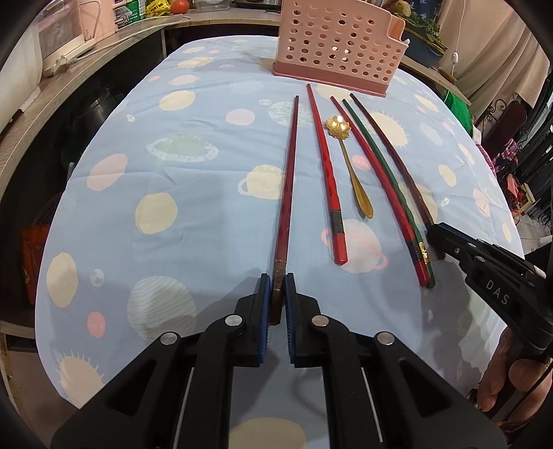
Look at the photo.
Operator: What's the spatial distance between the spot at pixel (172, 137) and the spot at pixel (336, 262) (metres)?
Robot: 0.178m
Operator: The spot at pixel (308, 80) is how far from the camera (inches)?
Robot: 9.8in
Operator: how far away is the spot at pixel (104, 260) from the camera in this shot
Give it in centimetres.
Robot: 11.5cm
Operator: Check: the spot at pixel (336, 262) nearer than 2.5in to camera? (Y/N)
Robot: N
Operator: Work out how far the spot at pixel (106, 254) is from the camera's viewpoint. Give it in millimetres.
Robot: 117mm
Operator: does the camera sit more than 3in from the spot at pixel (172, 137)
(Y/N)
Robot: Y
